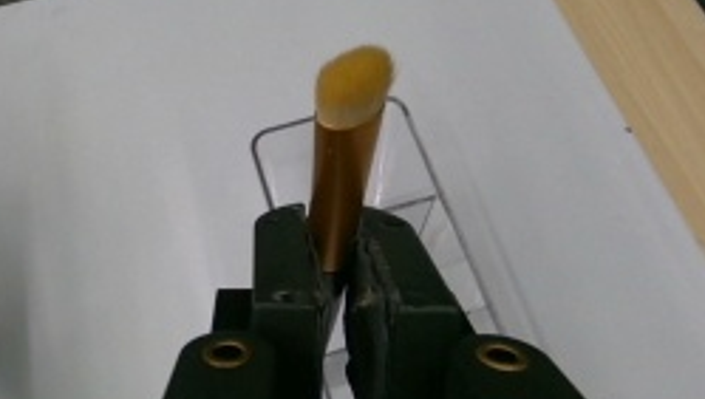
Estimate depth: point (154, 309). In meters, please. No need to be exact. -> 0.30
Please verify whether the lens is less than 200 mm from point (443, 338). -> Yes.
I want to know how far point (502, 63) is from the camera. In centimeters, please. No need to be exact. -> 38
